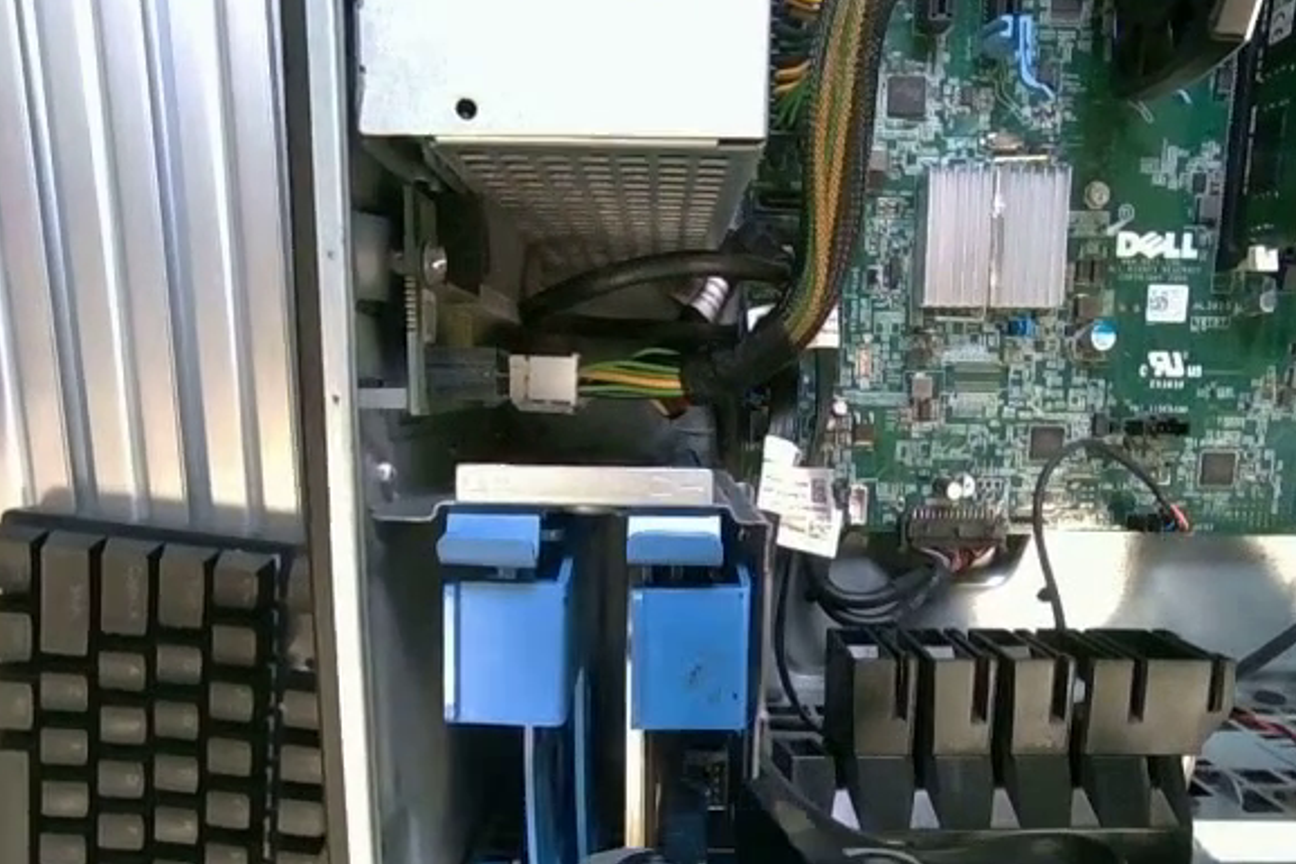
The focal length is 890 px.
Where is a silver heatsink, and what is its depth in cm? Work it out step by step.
Pixel: (993, 218)
Endpoints: (995, 164), (995, 308)
Size in the image = 308 − 164 = 144 px
Actual size ≈ 4.3 cm
Distance = focal length × actual size ÷ size in the image = 890 × 4.3 ÷ 144 = 26.6 cm
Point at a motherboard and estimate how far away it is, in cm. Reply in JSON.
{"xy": [1229, 366], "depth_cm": 28.6}
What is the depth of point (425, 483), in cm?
17.3
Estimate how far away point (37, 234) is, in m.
0.299
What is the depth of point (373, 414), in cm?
15.3
